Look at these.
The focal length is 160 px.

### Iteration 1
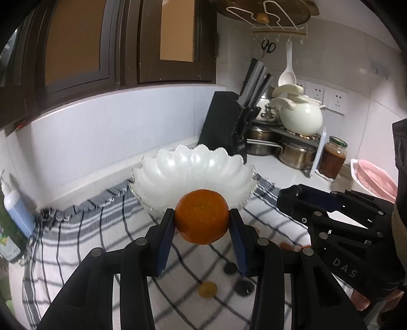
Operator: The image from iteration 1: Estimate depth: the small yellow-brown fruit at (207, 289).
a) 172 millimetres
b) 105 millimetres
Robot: a

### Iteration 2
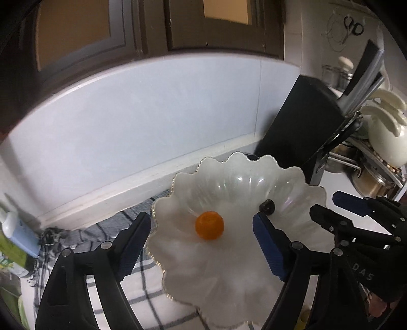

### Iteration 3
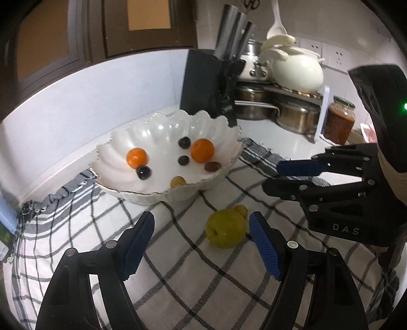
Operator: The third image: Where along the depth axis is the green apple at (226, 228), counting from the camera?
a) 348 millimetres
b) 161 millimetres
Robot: b
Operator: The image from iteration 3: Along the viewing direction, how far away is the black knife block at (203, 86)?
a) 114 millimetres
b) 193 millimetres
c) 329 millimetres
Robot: c
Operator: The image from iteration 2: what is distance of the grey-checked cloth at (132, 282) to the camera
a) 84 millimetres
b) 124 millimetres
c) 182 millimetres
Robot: c
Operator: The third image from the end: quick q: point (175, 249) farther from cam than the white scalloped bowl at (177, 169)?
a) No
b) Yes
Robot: a
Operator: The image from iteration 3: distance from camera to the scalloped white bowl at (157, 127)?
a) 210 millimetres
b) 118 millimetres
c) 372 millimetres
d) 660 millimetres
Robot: c
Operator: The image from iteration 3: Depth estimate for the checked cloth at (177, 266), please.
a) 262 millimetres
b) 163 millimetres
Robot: b
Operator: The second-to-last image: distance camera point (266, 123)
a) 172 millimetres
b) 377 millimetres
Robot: b
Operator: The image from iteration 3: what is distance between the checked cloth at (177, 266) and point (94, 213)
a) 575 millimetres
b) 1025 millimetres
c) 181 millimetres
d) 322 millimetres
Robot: c
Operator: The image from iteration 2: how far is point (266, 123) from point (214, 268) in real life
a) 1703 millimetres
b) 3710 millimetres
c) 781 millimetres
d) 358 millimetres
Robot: d
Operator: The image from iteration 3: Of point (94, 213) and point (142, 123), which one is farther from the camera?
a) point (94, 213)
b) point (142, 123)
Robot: b
